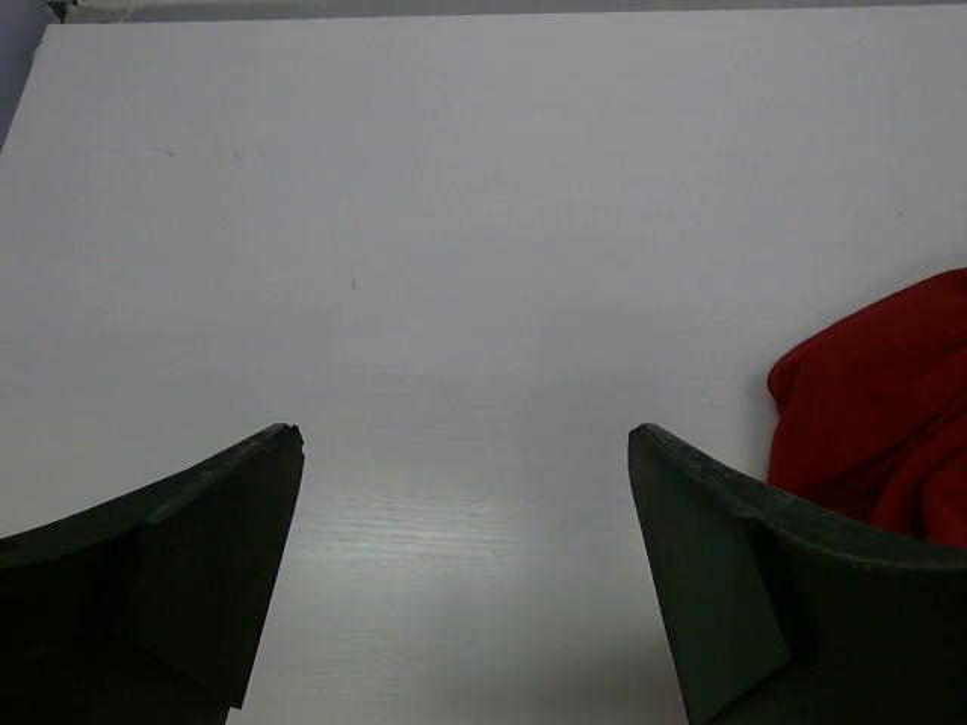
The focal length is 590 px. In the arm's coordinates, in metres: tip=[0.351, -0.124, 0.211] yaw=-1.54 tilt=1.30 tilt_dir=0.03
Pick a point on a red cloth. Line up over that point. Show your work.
Red cloth: at (871, 393)
Going straight down, the gripper lands at: (488, 541)
Gap right in the picture ≈ 0.191 m
Gap up in the picture ≈ 0.058 m
Picture right, in the arm's axes = (cos(yaw), sin(yaw)) = (cos(-1.54), sin(-1.54)) = (0.031, -1.000)
Picture up, in the arm's axes = (-sin(yaw), cos(yaw)) = (1.000, 0.031)
Move = gap right × picture right + gap up × picture up = 0.191 × (0.031, -1.000) + 0.058 × (1.000, 0.031) = (0.064, -0.189) m
Target = tip + move = (0.351, -0.124) + (0.064, -0.189) = (0.415, -0.313) m
Length of the move = √(0.064² + (-0.189)²) = 0.200 m
Lined up before moving (within 0.02 m)? 0.200 ≥ 0.02, so no
